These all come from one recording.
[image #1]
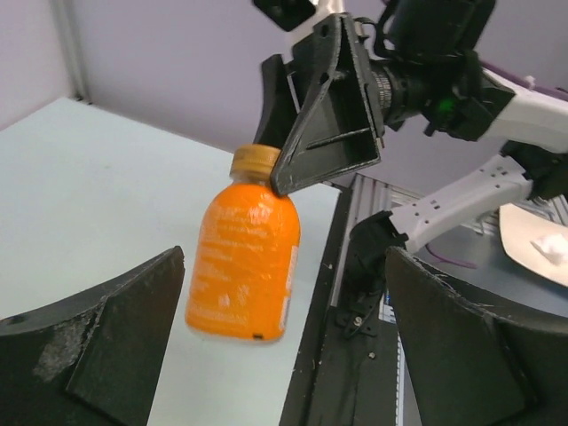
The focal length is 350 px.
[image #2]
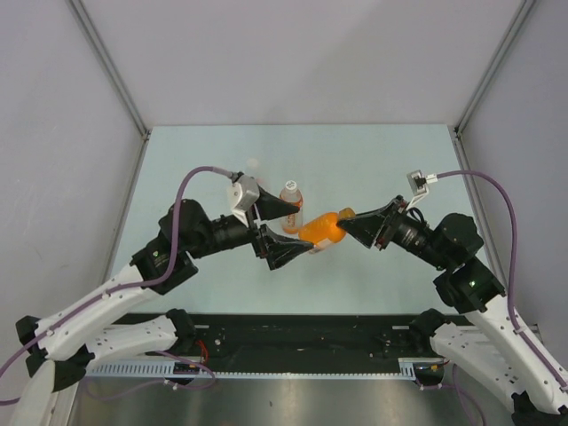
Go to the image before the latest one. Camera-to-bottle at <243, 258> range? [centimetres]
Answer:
18.9 cm
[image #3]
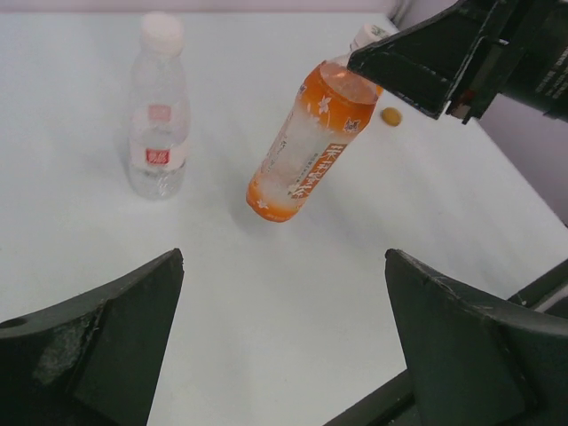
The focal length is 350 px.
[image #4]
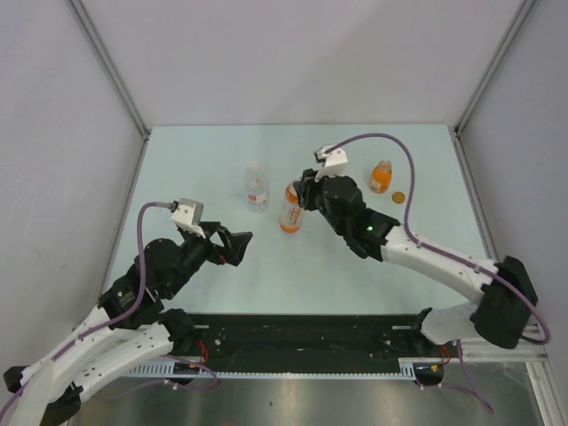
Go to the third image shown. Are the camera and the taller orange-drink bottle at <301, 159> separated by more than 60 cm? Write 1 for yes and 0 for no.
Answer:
0
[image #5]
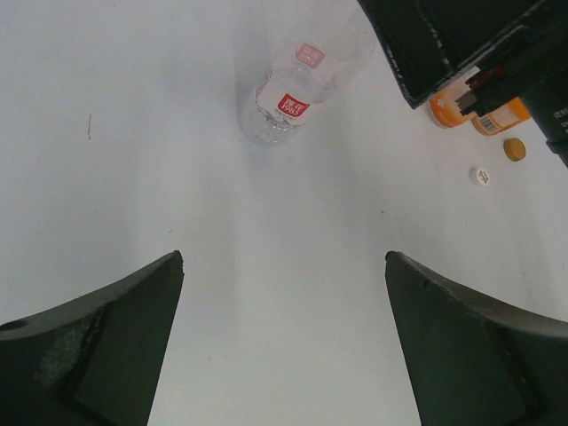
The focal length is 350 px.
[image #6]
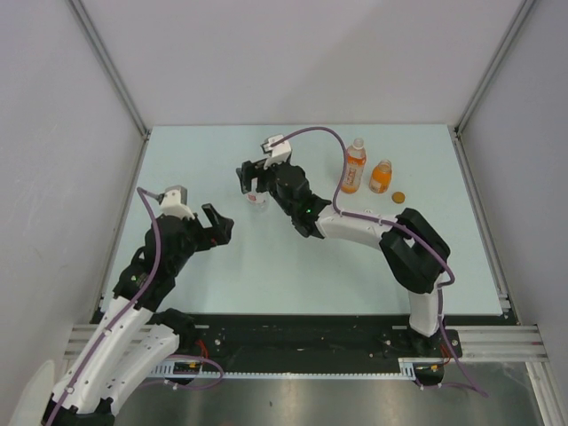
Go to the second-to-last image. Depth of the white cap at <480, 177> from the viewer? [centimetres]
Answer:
52.0 cm
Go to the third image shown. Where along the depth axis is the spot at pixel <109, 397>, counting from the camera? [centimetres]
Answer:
8.8 cm
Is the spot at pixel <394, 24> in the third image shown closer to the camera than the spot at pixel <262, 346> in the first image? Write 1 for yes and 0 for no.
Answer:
0
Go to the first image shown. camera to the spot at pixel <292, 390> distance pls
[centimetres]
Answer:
47.2 cm
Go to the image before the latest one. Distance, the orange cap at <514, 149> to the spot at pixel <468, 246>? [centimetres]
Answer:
21.3 cm
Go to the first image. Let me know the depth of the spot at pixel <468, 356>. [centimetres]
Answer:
8.3 cm
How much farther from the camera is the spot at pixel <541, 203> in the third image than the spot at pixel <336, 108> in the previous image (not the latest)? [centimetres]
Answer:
22.0 cm
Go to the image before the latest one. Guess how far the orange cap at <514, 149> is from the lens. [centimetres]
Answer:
57.2 cm
